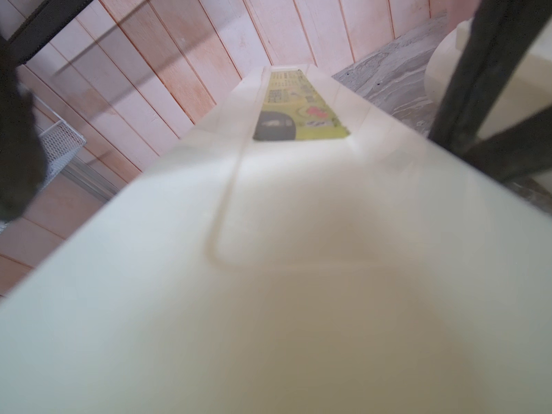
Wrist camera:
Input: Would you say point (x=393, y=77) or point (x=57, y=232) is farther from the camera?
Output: Point (x=57, y=232).
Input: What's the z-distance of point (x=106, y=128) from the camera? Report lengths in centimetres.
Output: Around 51.4 cm.
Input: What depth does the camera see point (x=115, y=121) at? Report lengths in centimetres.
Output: Around 50.5 cm.
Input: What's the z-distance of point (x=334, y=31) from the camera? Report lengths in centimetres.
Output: Around 41.4 cm.
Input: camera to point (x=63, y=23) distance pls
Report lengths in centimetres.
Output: Around 40.1 cm.
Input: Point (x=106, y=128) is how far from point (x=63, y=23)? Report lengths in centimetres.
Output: Around 16.7 cm.
